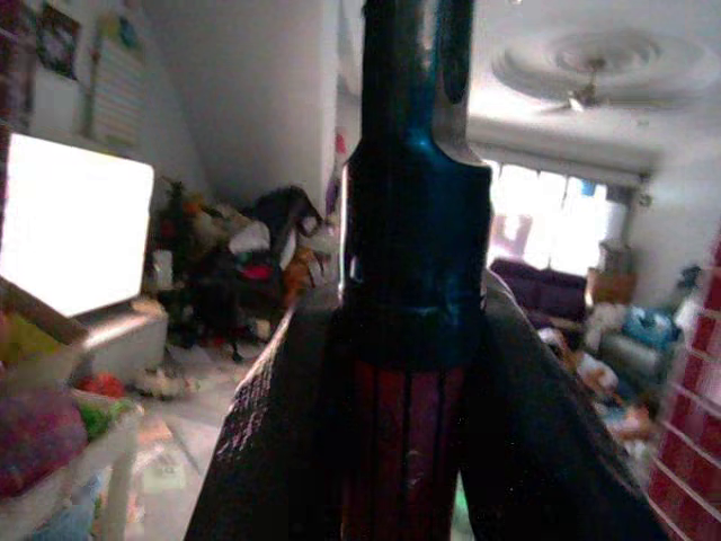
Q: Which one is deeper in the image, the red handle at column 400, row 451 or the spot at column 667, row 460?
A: the spot at column 667, row 460
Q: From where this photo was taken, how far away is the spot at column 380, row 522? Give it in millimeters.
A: ~75mm
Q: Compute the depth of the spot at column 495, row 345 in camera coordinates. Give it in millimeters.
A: ~64mm
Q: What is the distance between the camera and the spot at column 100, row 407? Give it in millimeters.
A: ~1023mm
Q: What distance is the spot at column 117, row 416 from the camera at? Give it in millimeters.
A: ~1010mm
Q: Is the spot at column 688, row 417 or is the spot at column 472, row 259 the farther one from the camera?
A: the spot at column 688, row 417
